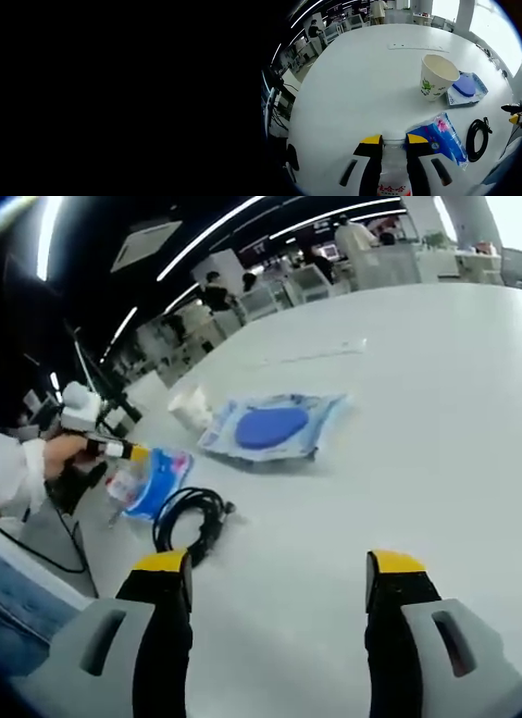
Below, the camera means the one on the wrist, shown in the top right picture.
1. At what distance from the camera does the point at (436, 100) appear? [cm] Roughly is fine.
roughly 19 cm
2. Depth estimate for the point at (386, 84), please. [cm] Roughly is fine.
roughly 22 cm
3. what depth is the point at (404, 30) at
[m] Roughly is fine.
roughly 0.48 m
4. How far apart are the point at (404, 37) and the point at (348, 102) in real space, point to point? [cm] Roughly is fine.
roughly 43 cm
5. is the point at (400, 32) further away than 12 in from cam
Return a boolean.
true
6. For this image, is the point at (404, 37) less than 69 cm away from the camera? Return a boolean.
true
